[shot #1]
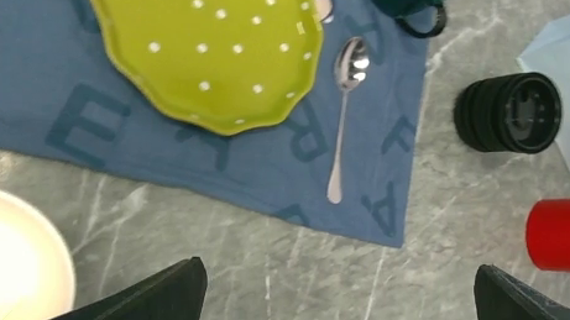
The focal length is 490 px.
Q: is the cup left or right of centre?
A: right
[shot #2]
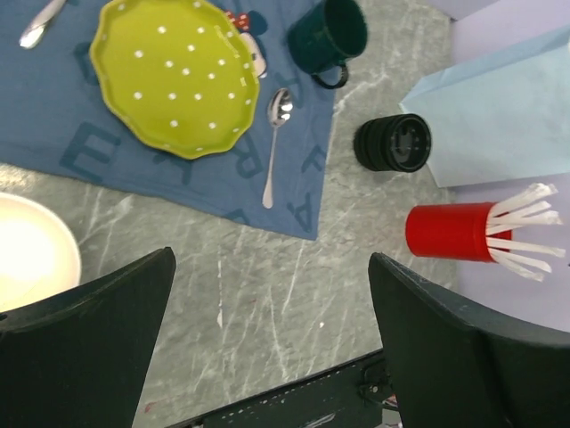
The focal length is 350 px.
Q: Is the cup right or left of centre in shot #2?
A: right
